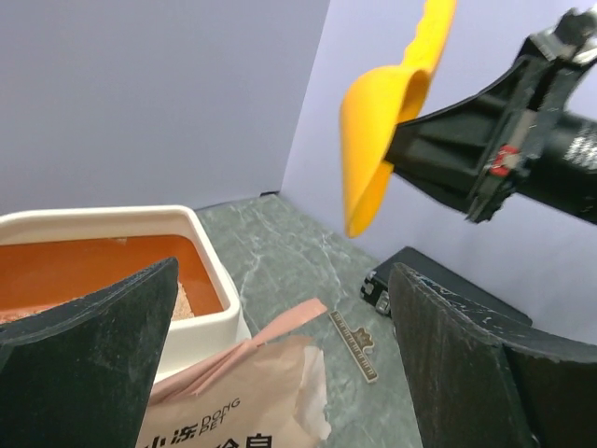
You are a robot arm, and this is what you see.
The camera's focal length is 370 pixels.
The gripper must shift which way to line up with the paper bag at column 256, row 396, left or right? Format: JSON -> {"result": "left"}
